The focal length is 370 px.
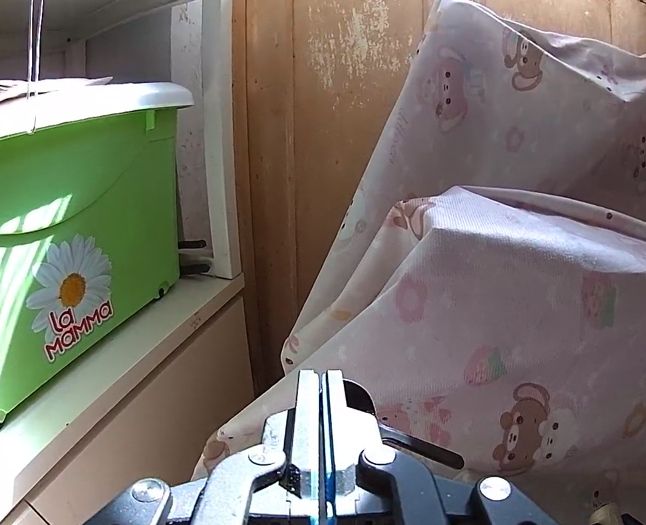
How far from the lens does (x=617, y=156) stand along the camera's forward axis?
300 millimetres

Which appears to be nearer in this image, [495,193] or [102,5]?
[495,193]

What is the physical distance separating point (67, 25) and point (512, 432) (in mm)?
781

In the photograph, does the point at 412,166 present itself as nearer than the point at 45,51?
Yes

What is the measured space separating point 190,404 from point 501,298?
42.0cm

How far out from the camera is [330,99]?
0.580 m

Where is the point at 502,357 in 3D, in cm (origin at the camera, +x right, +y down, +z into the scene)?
(10.6, 5.4, 19.6)

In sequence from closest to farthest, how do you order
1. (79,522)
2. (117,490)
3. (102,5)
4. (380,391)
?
(380,391)
(79,522)
(117,490)
(102,5)

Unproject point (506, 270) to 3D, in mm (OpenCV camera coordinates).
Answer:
(105, 3, 194)

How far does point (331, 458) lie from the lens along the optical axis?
83mm

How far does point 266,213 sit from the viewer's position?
0.687m

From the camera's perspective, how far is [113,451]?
316 millimetres

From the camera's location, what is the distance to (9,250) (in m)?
0.230

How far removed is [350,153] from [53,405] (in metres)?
0.557

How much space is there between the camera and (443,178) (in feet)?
1.138

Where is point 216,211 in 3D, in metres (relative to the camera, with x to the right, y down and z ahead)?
(-0.146, -0.072, 0.496)

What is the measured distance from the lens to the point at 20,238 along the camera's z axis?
0.239 m

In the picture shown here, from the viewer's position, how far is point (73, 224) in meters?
0.297

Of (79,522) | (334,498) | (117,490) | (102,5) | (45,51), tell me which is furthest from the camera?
(45,51)

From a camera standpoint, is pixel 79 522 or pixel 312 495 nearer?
pixel 312 495

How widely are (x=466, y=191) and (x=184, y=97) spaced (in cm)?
33.6

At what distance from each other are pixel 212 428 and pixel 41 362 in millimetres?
305

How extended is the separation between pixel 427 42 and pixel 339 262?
0.249 meters
